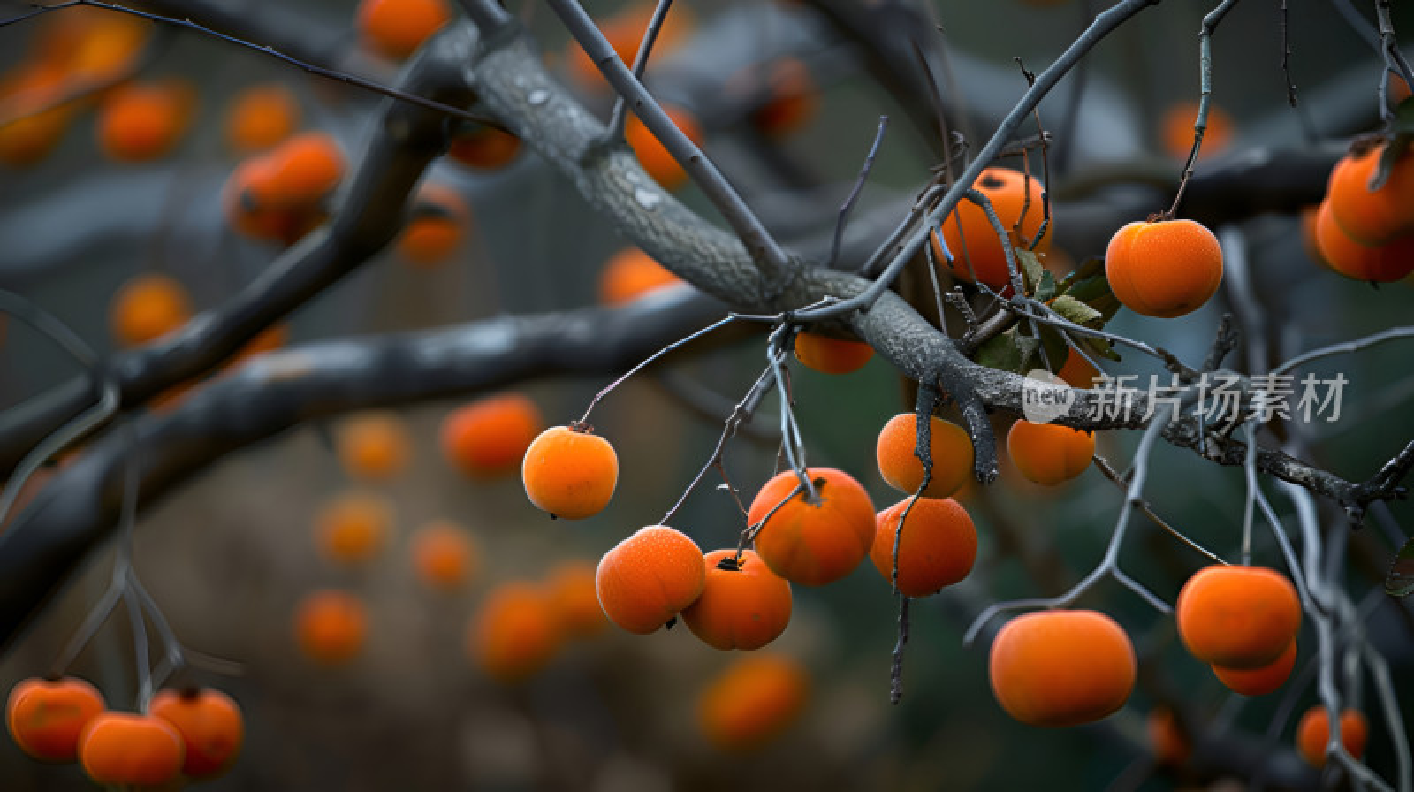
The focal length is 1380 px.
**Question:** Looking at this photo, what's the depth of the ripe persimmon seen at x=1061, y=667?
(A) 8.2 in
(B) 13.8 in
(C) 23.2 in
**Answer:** (C)

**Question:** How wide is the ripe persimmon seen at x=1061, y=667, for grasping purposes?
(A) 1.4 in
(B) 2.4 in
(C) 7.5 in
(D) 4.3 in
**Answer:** (B)

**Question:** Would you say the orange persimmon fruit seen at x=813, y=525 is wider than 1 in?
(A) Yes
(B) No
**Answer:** (A)

